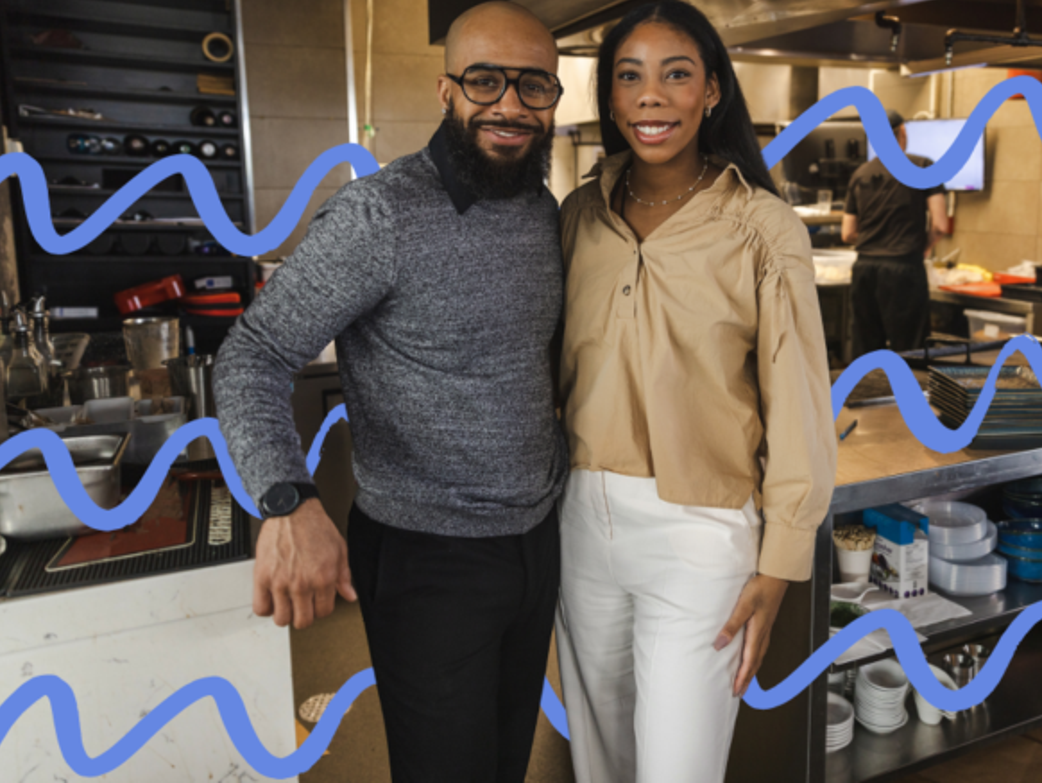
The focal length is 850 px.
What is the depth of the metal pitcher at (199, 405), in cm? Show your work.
Opposite edges: (190, 354), (193, 460)
Real size ≈ 27.2 cm
Apparent size = sqrt((193 - 190)^2 + (460 - 354)^2) = 106 px
Distance = focal length * real size / apparent size = 850 * 27.2 / 106 = 218.1 cm
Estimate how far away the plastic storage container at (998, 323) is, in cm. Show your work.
Opposite edges: (964, 315), (1026, 321)
Real size ≈ 33.7 cm
Apparent size = sqrt((1026 - 964)^2 + (321 - 315)^2) = 62 px
Distance = focal length * real size / apparent size = 850 * 33.7 / 62 = 462.0 cm
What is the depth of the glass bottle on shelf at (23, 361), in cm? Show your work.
Opposite edges: (21, 305), (18, 405)
Real size ≈ 26.1 cm
Apparent size = sqrt((21 - 18)^2 + (405 - 305)^2) = 100 px
Distance = focal length * real size / apparent size = 850 * 26.1 / 100 = 221.8 cm
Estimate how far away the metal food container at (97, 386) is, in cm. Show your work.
Opposite edges: (68, 387), (128, 377)
Real size ≈ 16.6 cm
Apparent size = sqrt((128 - 68)^2 + (387 - 377)^2) = 61 px
Distance = focal length * real size / apparent size = 850 * 16.6 / 61 = 231.3 cm
